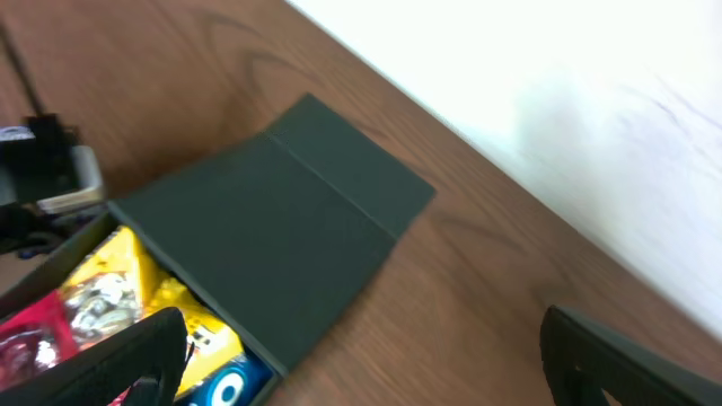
Lateral offset direction of the lid at (274, 223) relative to the TCP: left or right?
(a) right
(b) left
-> b
how far ahead along the gripper direction is the lid at (274, 223)
(a) 35.4cm
(b) 24.0cm
-> b
